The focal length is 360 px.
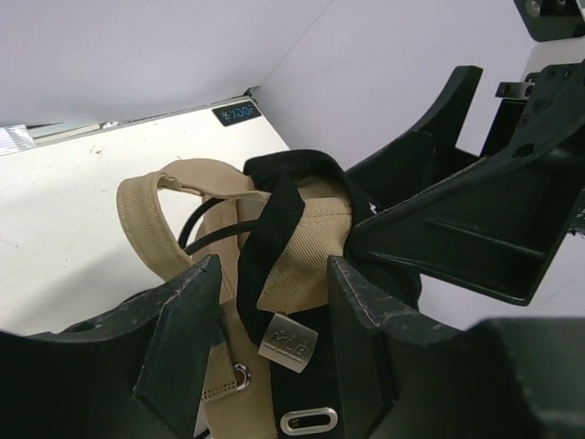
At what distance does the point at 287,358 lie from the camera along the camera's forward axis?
5.88 inches

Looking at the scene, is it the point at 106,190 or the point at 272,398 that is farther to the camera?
the point at 106,190

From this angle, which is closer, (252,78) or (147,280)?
(147,280)

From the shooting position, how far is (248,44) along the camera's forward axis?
0.515 m

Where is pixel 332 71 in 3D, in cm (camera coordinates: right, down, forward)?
(7.9, -25.6, 60.6)

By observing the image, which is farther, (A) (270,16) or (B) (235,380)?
(A) (270,16)

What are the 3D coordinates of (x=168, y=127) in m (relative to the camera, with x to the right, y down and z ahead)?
(-0.156, -0.127, 0.477)

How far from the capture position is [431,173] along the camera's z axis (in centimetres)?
24.0

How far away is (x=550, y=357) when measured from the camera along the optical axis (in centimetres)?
3.2

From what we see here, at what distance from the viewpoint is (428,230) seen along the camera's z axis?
0.157 meters

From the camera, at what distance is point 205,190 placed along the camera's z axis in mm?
170

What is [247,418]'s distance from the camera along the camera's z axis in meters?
0.155

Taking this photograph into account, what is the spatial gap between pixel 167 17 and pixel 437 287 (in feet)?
1.971

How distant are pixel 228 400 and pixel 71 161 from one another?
32.0 centimetres

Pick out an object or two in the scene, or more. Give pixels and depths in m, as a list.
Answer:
- black back strap (270, 219): 0.155 m

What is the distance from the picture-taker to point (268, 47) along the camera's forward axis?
22.17 inches

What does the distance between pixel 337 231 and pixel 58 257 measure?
272mm

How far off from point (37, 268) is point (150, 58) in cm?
25.1
